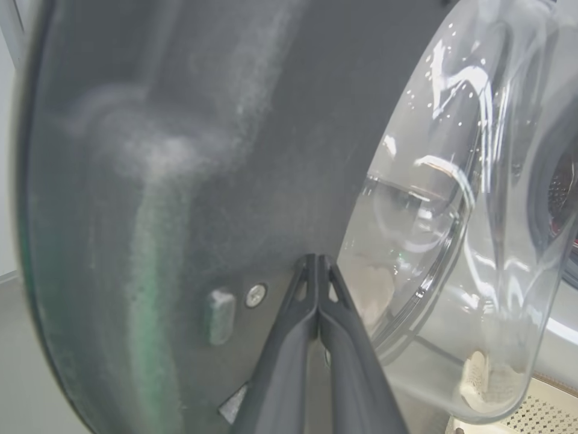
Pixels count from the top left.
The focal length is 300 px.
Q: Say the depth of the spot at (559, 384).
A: I'd say 390 mm.
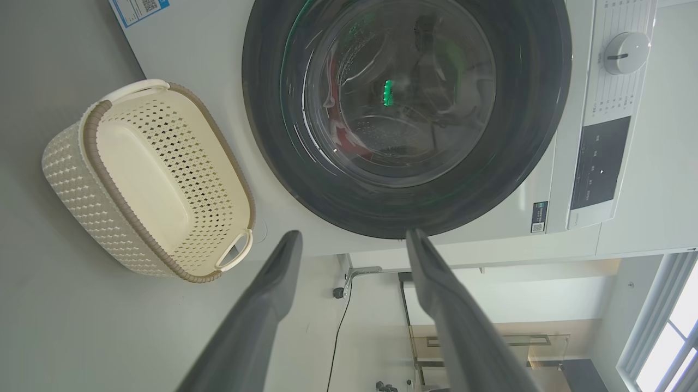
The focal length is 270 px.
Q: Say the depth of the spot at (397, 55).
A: I'd say 394 mm.
